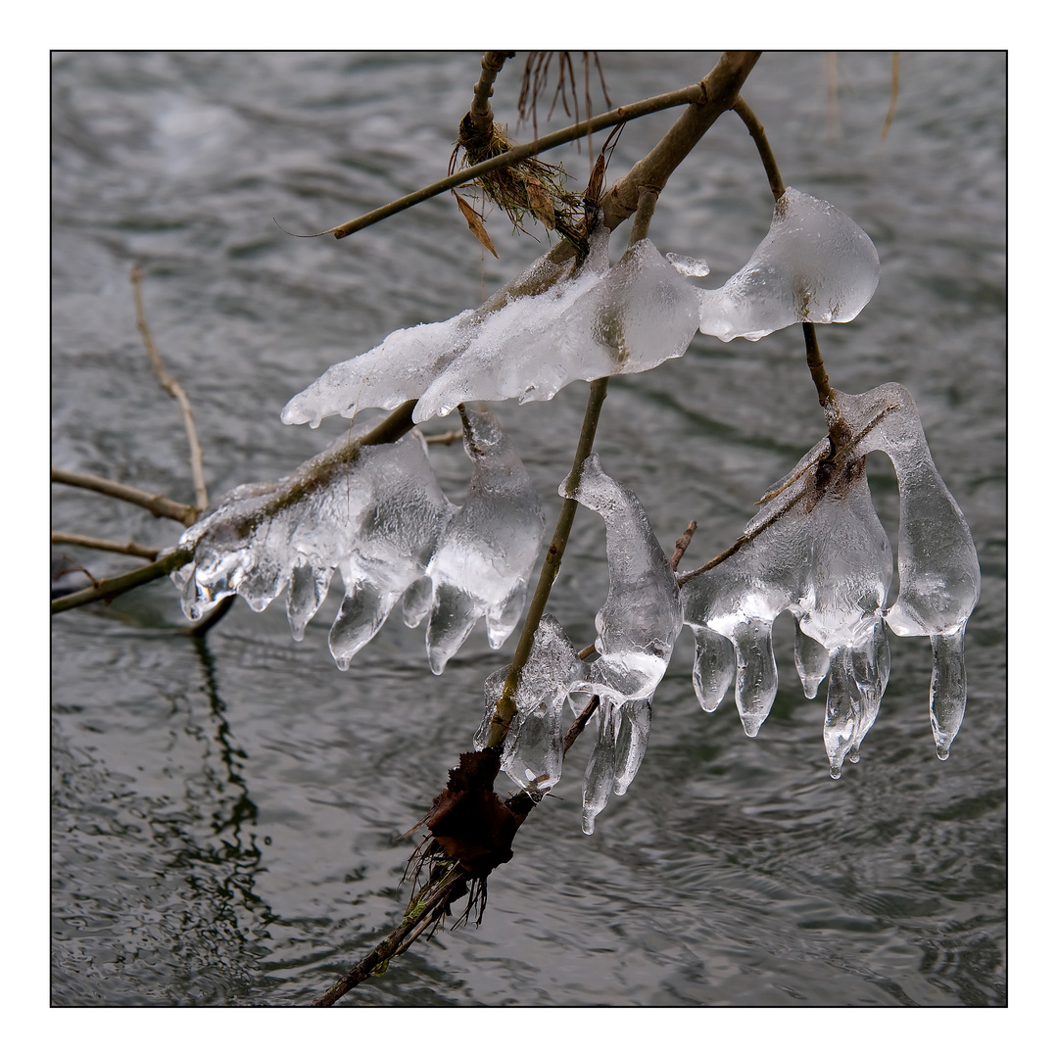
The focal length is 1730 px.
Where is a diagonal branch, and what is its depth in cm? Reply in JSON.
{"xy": [642, 172], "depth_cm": 74.3}
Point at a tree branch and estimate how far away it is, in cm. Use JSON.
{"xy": [528, 151], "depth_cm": 70.3}
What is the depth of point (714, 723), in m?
1.076
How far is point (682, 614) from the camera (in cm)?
75.8
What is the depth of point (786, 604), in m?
0.760
